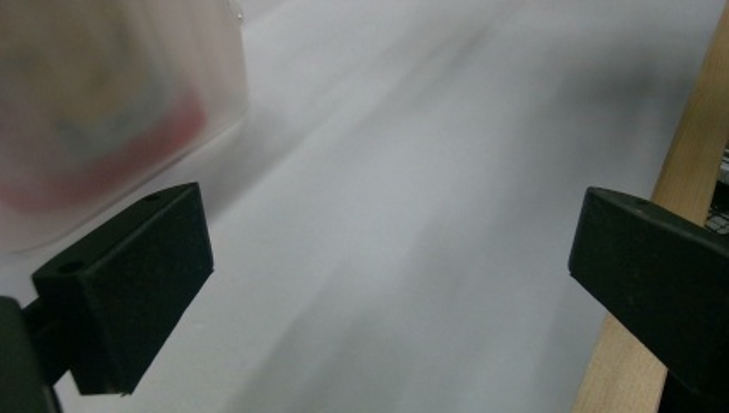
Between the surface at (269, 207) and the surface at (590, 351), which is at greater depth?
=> surface at (269, 207)
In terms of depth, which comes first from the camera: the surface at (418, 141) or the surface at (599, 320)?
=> surface at (599, 320)
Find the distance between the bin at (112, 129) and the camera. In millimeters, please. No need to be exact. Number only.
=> 141
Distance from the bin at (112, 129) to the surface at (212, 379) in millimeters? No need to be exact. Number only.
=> 100
